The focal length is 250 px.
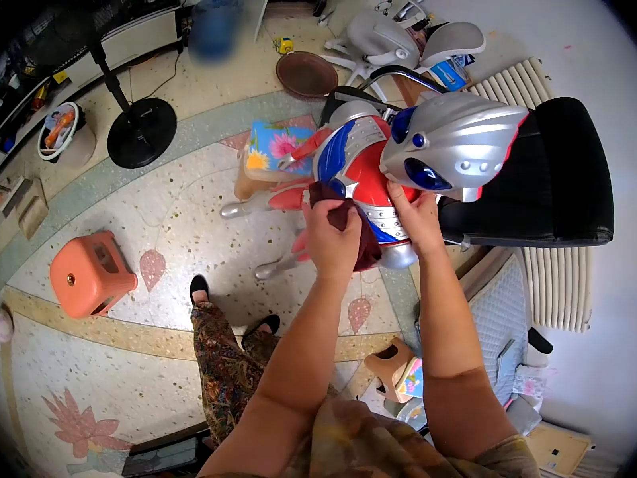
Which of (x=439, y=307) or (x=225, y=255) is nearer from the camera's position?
(x=439, y=307)

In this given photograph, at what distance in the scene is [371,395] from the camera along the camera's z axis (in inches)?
50.07

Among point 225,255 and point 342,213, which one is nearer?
point 342,213

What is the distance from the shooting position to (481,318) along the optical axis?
3.546 ft

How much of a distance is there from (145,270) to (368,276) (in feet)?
3.613

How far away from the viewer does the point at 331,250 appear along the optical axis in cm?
31.0

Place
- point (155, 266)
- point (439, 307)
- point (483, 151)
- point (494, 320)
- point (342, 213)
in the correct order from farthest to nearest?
point (494, 320), point (155, 266), point (342, 213), point (439, 307), point (483, 151)

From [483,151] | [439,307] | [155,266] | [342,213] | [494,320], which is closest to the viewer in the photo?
[483,151]

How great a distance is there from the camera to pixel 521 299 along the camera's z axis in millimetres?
1232

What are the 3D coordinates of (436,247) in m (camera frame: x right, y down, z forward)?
(0.156, 0.010, 0.299)

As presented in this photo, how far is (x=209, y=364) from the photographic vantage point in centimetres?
51.4

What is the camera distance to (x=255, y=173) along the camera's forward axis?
0.860 m

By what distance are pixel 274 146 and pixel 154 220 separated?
0.631 m

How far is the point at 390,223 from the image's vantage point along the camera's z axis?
1.147ft

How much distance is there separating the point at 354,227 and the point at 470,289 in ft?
3.907

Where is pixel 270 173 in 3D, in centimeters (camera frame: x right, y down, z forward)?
(-17.7, -23.9, 86.2)

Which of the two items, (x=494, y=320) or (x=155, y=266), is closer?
(x=155, y=266)

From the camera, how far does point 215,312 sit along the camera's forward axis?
84.8 centimetres

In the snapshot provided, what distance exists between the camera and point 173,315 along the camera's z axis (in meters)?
0.923

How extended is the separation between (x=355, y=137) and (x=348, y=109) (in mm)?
70

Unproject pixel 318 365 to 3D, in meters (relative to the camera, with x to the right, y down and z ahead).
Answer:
(0.000, 0.148, 0.260)

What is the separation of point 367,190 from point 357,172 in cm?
3.1

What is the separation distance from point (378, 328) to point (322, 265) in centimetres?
116.4
